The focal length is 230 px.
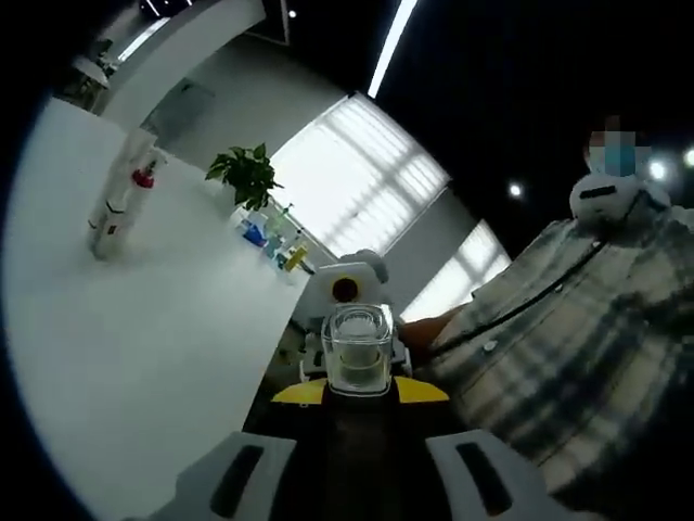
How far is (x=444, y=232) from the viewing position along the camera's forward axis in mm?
2717

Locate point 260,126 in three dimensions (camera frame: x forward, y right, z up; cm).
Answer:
(208.4, -112.7, 172.9)

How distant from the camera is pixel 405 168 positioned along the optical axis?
251.1cm

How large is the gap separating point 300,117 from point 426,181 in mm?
1721

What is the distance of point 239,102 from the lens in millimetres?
1943

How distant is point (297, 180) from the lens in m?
2.33

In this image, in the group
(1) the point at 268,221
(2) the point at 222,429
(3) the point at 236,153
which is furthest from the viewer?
(1) the point at 268,221

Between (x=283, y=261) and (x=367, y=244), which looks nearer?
(x=283, y=261)

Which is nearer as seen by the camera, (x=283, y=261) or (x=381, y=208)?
(x=283, y=261)

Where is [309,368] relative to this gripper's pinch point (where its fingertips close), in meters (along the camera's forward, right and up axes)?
(0.038, -0.034, -0.021)

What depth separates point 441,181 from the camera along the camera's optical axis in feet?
8.58

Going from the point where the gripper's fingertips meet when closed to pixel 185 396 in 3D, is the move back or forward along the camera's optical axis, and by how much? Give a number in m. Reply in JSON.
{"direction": "forward", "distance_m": 0.054}

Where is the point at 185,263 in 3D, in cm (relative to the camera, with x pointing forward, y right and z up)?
(38.8, -36.5, 2.5)

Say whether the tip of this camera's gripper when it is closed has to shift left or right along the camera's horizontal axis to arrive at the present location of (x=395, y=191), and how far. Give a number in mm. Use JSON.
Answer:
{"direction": "right", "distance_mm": 444}

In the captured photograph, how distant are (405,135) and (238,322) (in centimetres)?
286.8

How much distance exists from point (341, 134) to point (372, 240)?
1.33 metres

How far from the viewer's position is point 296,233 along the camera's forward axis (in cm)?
154.7

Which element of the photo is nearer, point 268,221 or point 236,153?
point 236,153

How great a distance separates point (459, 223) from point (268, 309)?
2786mm

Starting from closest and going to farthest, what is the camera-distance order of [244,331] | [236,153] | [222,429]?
1. [222,429]
2. [244,331]
3. [236,153]

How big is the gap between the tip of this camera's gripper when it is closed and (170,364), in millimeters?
242

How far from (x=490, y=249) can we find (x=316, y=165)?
259.8cm

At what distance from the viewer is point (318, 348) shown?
190 millimetres

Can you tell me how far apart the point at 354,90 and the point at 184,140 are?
2241 mm

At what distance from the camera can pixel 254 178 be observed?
94.9 cm

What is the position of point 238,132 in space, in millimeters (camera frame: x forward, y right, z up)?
(2036, -1402, 1664)

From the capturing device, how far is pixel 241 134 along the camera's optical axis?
6.726ft
